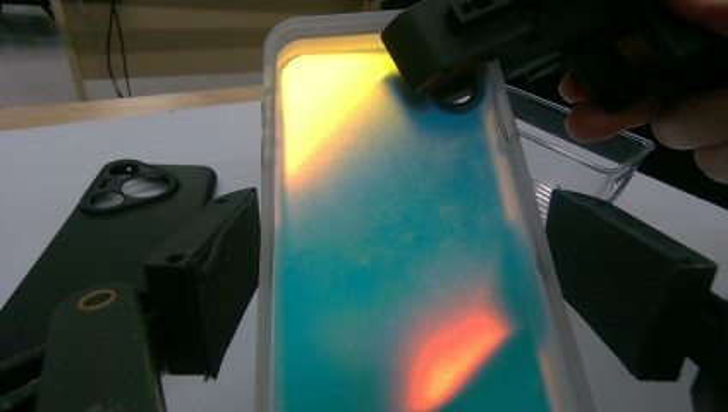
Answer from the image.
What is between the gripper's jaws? A phone case with a teal, yellow and orange back and a pale frosted rim is between the jaws.
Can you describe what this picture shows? A gripper's black jaws are on either side of a colourful teal, yellow and orange phone case above a white table, with a black phone or case lying to the left, a clear plastic tray behind, and a hand holding a black device at the upper right.
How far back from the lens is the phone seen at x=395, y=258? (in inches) 3.6 inches
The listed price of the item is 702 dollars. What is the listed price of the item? 702 dollars
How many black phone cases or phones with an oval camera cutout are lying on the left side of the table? Just one
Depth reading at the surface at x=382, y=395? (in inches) 3.2 inches
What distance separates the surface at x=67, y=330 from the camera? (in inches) 2.2 inches
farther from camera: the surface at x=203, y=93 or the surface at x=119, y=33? the surface at x=119, y=33
